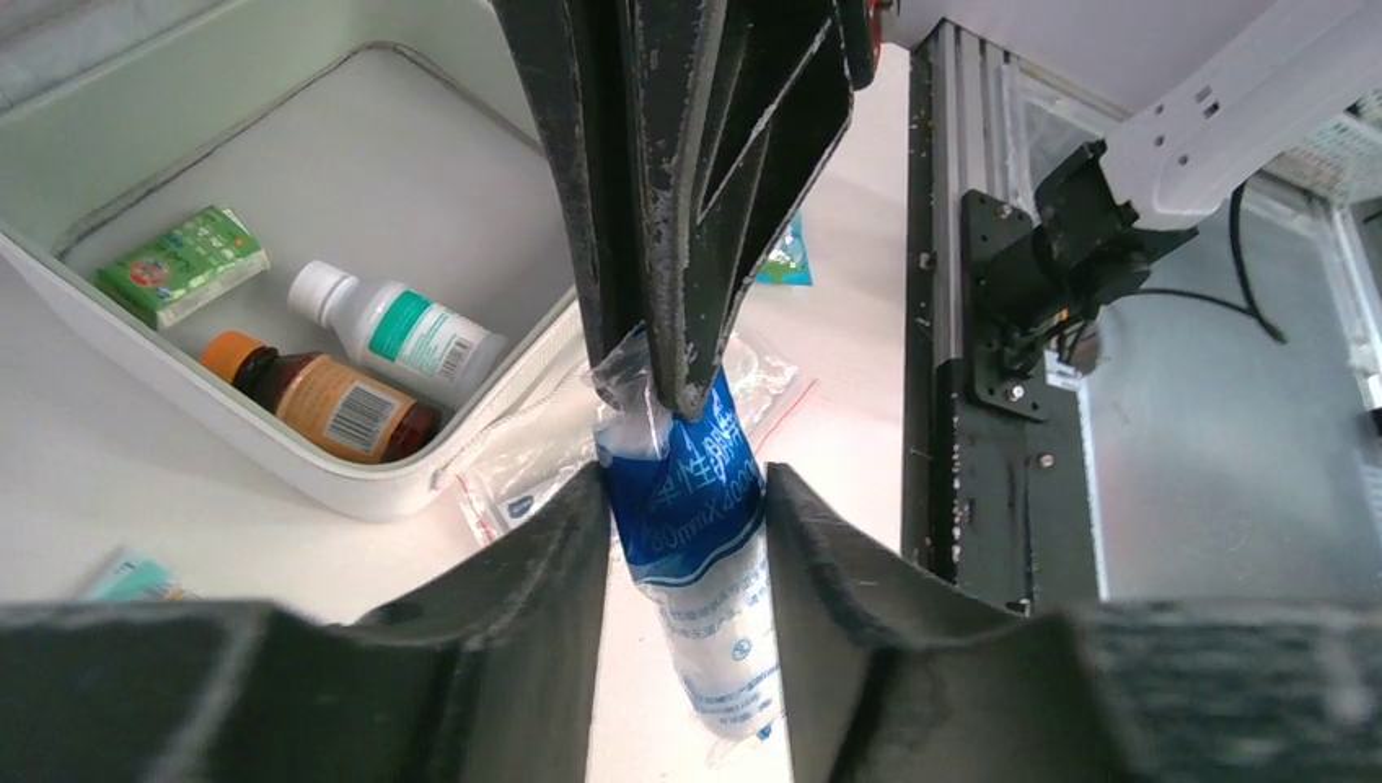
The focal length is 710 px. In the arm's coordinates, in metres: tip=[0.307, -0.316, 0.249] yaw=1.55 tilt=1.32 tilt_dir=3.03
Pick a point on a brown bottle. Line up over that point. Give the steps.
Brown bottle: pixel (357, 416)
Going straight down, the gripper lands at: (686, 478)
Offset right in the image ≈ -0.093 m
Offset up in the image ≈ 0.073 m
Image right, in the arm's axes = (cos(yaw), sin(yaw)) = (cos(1.55), sin(1.55)) = (0.021, 1.000)
Image up, in the arm's axes = (-sin(yaw), cos(yaw)) = (-1.000, 0.021)
Move = offset right × image right + offset up × image up = -0.093 × (0.021, 1.000) + 0.073 × (-1.000, 0.021) = (-0.075, -0.091) m
Goal = tip + move = (0.307, -0.316) + (-0.075, -0.091) = (0.232, -0.407) m
Distance to move = √((-0.075)² + (-0.091)²) = 0.118 m
Lined up before the move (within 0.02 m)? 0.118 ≥ 0.02, so no
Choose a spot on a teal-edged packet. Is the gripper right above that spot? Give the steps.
Teal-edged packet: pixel (794, 269)
Going straight down, the gripper lands at: (686, 478)
Offset right in the image ≈ 0.153 m
Offset up in the image ≈ 0.229 m
Image right, in the arm's axes = (cos(yaw), sin(yaw)) = (cos(1.55), sin(1.55)) = (0.021, 1.000)
Image up, in the arm's axes = (-sin(yaw), cos(yaw)) = (-1.000, 0.021)
Move = offset right × image right + offset up × image up = 0.153 × (0.021, 1.000) + 0.229 × (-1.000, 0.021) = (-0.226, 0.158) m
Goal = tip + move = (0.307, -0.316) + (-0.226, 0.158) = (0.081, -0.158) m
Distance to move = √((-0.226)² + 0.158²) = 0.276 m
Lined up (within 0.02 m)? 0.276 ≥ 0.02, so no
